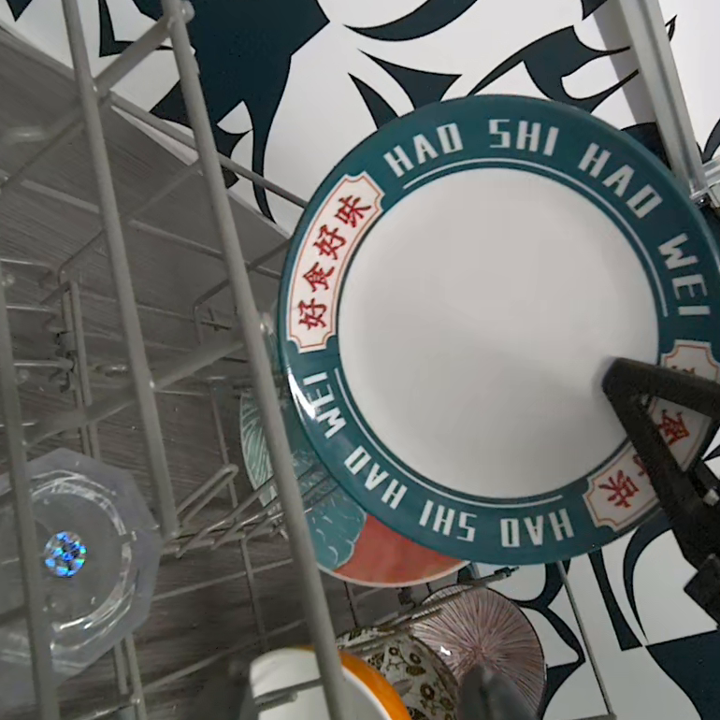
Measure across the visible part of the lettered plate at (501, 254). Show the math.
Physical span ≈ 19.8 cm
Opposite edges: (388, 526), (607, 125)
Apparent span = √((607 - 388)² + (526 - 125)²) = 457 px
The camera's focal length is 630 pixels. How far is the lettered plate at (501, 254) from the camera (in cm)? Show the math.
Distance = focal length · physical span / apparent span = 630 · 19.8 / 457 = 27.3 cm
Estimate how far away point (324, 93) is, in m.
0.623
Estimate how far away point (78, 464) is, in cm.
21.6
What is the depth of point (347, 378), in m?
0.320
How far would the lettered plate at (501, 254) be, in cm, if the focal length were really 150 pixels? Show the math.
Distance = focal length · physical span / apparent span = 150 · 19.8 / 457 = 6.5 cm
